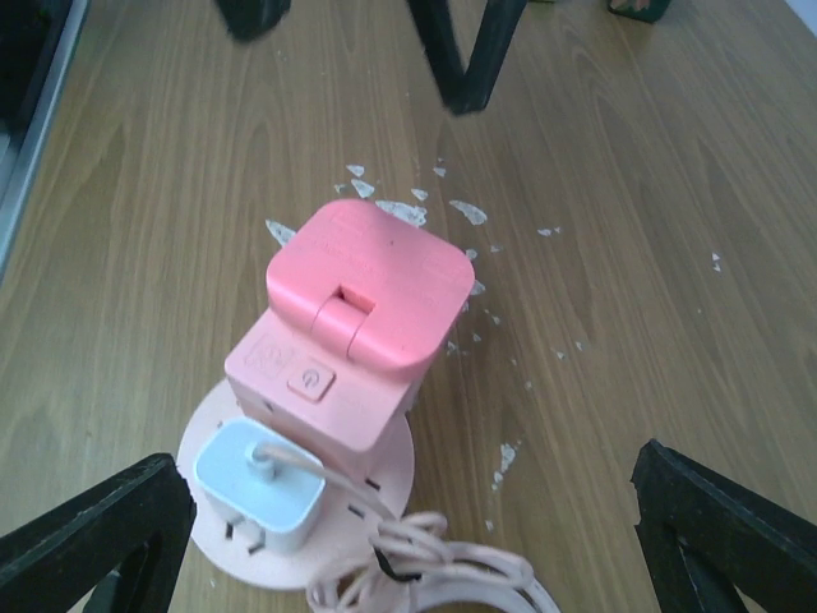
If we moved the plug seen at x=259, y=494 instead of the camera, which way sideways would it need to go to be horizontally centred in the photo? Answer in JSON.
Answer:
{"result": "right"}
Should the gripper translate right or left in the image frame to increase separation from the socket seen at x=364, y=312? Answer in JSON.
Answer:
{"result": "right"}
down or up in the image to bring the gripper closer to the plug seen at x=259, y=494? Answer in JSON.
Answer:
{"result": "down"}
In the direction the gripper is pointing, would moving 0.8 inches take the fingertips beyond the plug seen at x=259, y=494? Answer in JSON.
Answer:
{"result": false}
